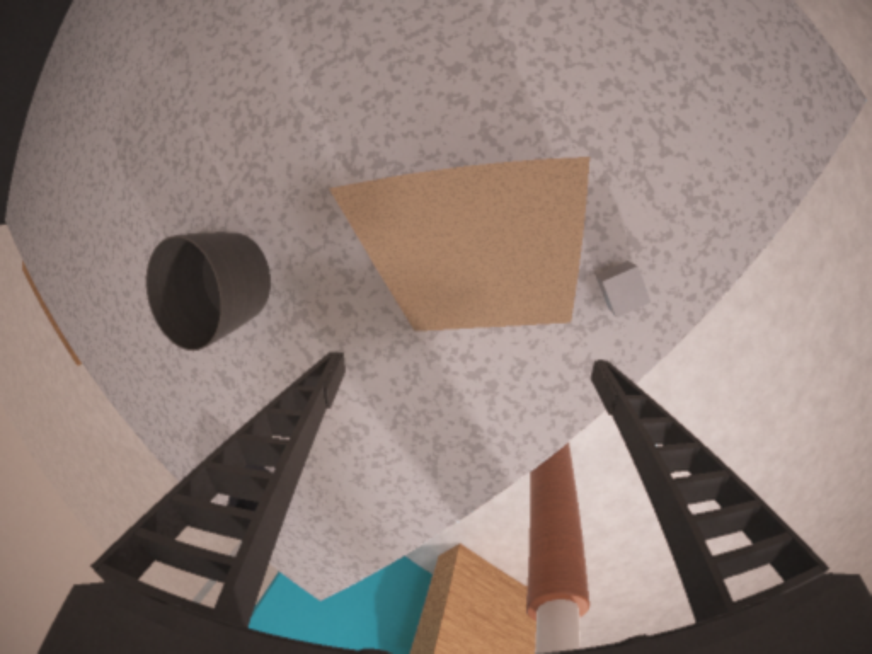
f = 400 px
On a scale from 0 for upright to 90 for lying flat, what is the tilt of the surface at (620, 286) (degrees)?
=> 89°
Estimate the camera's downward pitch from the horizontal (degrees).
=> 69°
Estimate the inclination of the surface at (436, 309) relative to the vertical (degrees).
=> 44°
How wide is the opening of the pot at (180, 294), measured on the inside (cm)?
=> 10.8 centimeters
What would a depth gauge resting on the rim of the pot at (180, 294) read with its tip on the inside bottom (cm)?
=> 8.2 centimeters
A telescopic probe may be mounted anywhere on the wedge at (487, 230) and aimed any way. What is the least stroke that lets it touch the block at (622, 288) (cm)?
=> 2.3 centimeters
